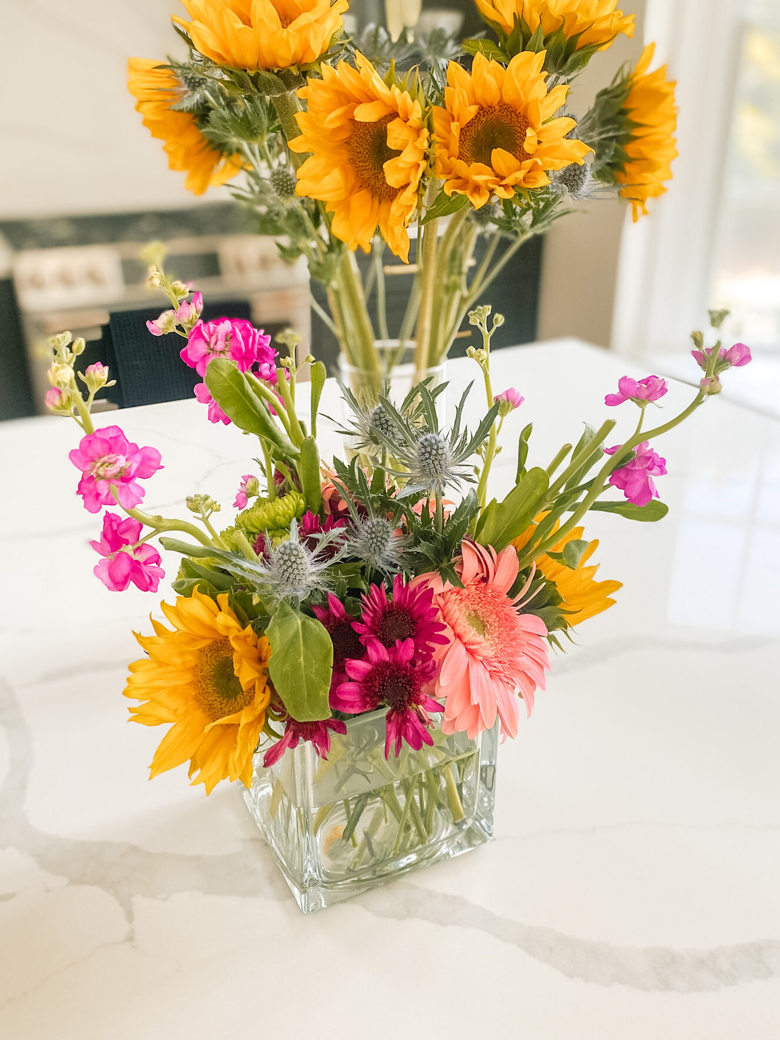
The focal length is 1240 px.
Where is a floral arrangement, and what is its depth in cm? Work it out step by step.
Pixel: (354, 551)
Opposite edges: (104, 582), (666, 510)
Span in the image = sqrt((666 - 104)^2 + (582 - 510)^2) = 567 px
Actual span: about 31.6 cm
Distance from the camera = focal length * actual span / span in the image = 1240 * 31.6 / 567 = 69.1 cm
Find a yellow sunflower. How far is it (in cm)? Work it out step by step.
Pixel: (362, 154)
Opposite edges: (343, 62), (404, 260)
Span in the image = sqrt((404 - 343)^2 + (260 - 62)^2) = 207 px
Actual span: about 12.0 cm
Distance from the camera = focal length * actual span / span in the image = 1240 * 12.0 / 207 = 71.9 cm
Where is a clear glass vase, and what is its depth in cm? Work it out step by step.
Pixel: (371, 808)
Opposite edges: (263, 833), (494, 779)
Span in the image = sqrt((494 - 263)^2 + (833 - 779)^2) = 237 px
Actual span: about 15.4 cm
Distance from the camera = focal length * actual span / span in the image = 1240 * 15.4 / 237 = 80.6 cm
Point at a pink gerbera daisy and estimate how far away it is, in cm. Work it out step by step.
Pixel: (485, 645)
Opposite edges: (480, 545), (490, 726)
Span in the image = sqrt((490 - 480)^2 + (726 - 545)^2) = 181 px
Actual span: about 10.1 cm
Distance from the camera = focal length * actual span / span in the image = 1240 * 10.1 / 181 = 69.2 cm
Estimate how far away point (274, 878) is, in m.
0.83
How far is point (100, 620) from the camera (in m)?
1.11
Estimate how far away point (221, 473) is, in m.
0.88
